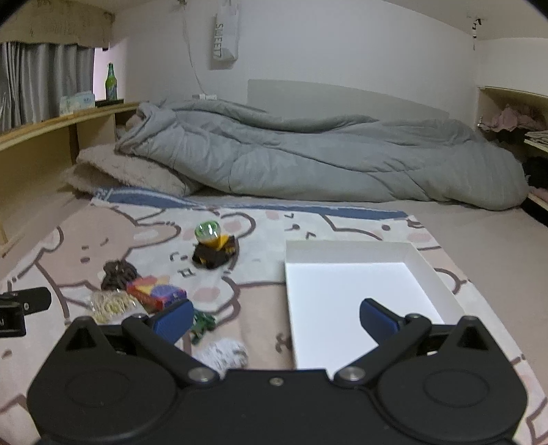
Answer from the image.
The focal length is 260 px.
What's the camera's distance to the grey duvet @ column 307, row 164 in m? 0.838 meters.
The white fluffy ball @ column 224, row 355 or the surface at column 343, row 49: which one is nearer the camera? The white fluffy ball @ column 224, row 355.
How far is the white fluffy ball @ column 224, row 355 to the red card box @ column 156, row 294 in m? 0.162 meters.
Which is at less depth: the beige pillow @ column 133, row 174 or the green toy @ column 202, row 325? The green toy.
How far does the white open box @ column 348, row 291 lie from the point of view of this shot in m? 0.425 meters.
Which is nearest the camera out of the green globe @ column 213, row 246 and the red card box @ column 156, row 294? The red card box.
